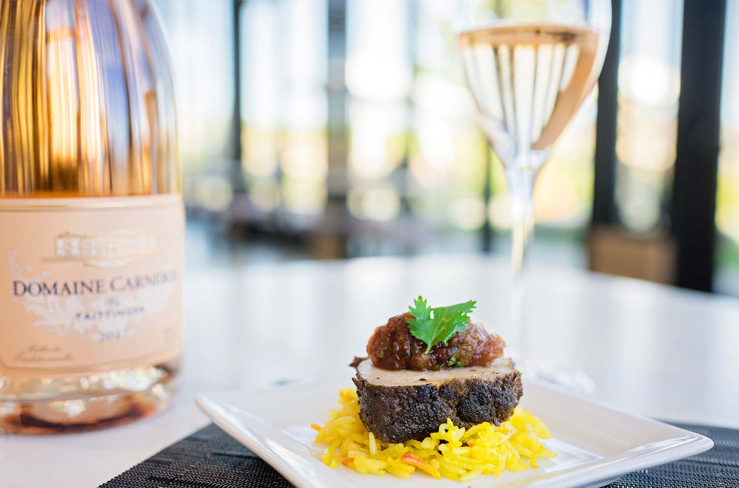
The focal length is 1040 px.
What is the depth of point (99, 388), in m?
0.460
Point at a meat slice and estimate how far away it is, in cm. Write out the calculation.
Position in the image: (435, 398)
Endpoints: (360, 405), (522, 390)
Span in the image = sqrt((522 - 360)**2 + (405 - 390)**2) = 163 px
Actual span ~ 6.4 cm
Depth = focal length * actual span / span in the image = 1040 * 6.4 / 163 = 40.8 cm
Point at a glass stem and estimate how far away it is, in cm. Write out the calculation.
Position in the image: (520, 249)
Endpoints: (521, 169), (521, 357)
Span in the image = 357 - 169 = 188 px
Actual span ~ 9.7 cm
Depth = focal length * actual span / span in the image = 1040 * 9.7 / 188 = 53.7 cm
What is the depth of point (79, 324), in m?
0.447
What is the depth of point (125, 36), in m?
0.511
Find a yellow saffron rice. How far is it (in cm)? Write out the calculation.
Position in the image: (435, 448)
Endpoints: (316, 439), (555, 455)
Span in the image = sqrt((555 - 316)**2 + (455 - 439)**2) = 240 px
Actual span ~ 9.1 cm
Depth = focal length * actual span / span in the image = 1040 * 9.1 / 240 = 39.4 cm
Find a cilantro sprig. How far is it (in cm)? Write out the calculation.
Position in the image: (437, 321)
Endpoints: (408, 327), (468, 316)
Span in the image = sqrt((468 - 408)**2 + (327 - 316)**2) = 61 px
Actual span ~ 2.5 cm
Depth = focal length * actual span / span in the image = 1040 * 2.5 / 61 = 42.6 cm
